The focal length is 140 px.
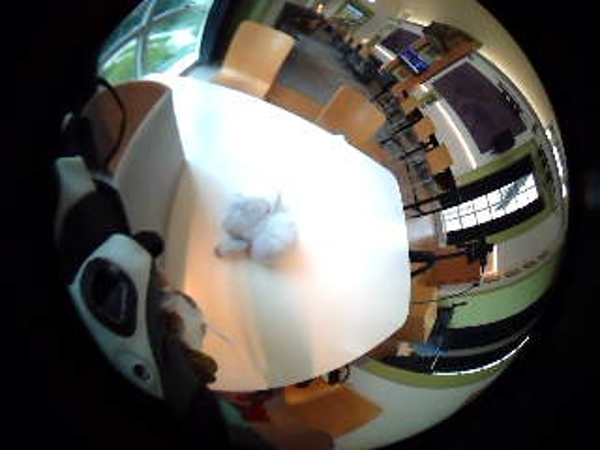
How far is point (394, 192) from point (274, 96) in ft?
5.36

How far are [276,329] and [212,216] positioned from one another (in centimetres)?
26.2

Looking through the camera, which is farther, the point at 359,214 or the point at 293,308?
the point at 359,214

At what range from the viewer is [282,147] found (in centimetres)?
35.5

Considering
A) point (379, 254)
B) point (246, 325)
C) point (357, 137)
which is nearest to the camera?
point (246, 325)

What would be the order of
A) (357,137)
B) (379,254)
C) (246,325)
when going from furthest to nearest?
(357,137), (379,254), (246,325)

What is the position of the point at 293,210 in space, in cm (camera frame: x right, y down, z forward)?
(-2.6, -1.2, 32.8)

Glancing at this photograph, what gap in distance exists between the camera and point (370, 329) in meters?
0.35

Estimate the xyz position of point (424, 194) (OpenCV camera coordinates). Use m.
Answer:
(2.471, -0.457, 2.326)

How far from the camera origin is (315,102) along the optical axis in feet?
5.29

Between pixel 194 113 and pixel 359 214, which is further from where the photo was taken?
pixel 359 214

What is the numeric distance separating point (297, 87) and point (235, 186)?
7.085 feet

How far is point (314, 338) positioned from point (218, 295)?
0.24 meters

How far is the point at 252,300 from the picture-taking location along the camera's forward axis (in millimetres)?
237

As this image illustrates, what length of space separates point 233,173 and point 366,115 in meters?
0.80

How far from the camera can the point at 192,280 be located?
195 millimetres

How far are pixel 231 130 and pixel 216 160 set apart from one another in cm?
10.0

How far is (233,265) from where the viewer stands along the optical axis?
0.786 feet

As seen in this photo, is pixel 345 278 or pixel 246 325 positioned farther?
pixel 345 278

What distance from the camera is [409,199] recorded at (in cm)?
213.6

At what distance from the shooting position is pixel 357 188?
18.33 inches

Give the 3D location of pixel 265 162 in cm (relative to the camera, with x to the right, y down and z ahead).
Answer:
(-9.4, -13.0, 32.0)

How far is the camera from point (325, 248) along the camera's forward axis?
34.6 cm
